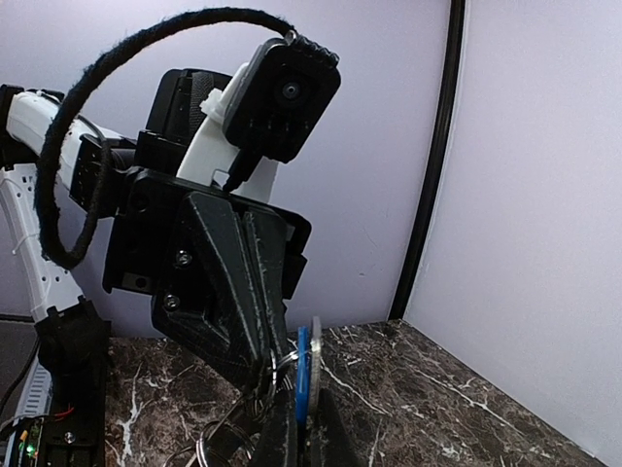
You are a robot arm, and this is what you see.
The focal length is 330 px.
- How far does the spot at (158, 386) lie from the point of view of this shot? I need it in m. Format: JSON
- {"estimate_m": 0.442}
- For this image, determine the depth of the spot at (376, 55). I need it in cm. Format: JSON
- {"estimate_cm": 66.5}
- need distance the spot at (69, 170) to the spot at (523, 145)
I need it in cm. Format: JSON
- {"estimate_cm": 77.3}
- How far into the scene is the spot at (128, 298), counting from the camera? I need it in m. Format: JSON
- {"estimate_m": 0.572}
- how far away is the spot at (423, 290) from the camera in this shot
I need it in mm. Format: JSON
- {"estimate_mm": 840}
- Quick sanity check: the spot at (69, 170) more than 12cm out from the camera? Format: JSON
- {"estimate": true}
